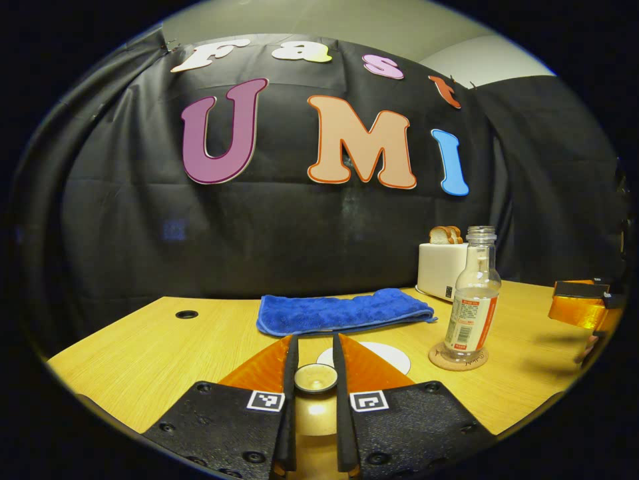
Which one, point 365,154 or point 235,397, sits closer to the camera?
point 235,397

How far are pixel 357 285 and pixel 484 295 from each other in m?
0.417

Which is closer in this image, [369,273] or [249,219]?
[249,219]

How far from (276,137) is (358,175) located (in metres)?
0.241

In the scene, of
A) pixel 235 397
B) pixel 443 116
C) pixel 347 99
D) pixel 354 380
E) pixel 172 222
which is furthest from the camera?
pixel 443 116

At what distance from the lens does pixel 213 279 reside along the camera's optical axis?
50.8cm

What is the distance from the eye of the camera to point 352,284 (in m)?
0.577

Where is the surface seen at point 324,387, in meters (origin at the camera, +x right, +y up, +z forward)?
(0.003, -0.089, 0.088)

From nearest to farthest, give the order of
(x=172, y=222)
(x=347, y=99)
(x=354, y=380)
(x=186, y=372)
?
(x=354, y=380) < (x=186, y=372) < (x=172, y=222) < (x=347, y=99)

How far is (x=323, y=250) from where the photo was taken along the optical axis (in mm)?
547

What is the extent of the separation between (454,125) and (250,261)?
94.7 cm

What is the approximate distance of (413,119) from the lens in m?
0.572

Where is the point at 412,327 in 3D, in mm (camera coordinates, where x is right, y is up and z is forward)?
(173, -181, 338)

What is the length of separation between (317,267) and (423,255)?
30.3cm

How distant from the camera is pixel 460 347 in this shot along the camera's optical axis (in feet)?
0.615

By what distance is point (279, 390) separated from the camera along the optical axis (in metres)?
0.075

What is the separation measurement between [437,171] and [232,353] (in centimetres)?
76.3

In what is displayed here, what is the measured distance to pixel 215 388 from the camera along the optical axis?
0.063 metres

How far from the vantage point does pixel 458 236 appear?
474 mm

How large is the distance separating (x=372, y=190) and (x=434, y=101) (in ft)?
2.025

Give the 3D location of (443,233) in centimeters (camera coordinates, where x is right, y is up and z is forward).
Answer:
(32.1, 2.2, 48.4)

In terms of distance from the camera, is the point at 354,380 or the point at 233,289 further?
the point at 233,289

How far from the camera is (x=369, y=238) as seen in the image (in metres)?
0.563
